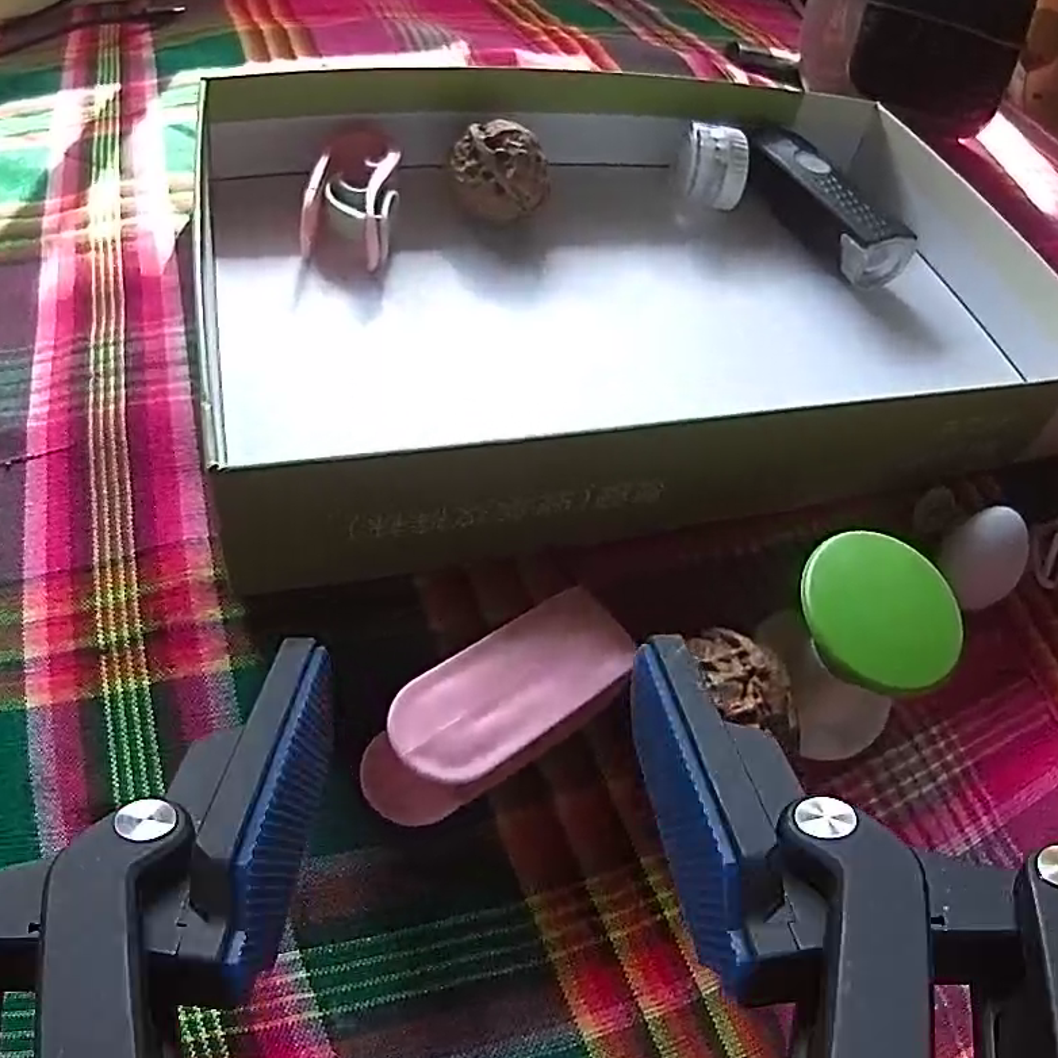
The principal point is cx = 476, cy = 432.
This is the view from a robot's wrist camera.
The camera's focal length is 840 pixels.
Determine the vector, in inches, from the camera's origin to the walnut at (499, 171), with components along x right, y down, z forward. [0.2, -2.9, 8.4]
